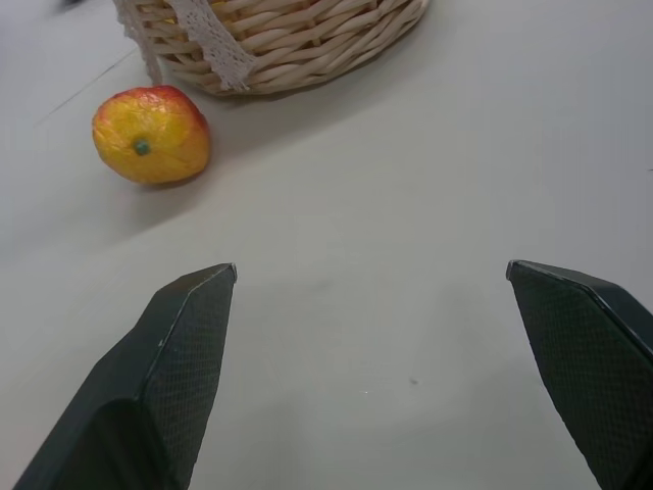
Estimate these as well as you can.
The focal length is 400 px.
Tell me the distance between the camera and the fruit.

around 188mm

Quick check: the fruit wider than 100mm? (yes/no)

no

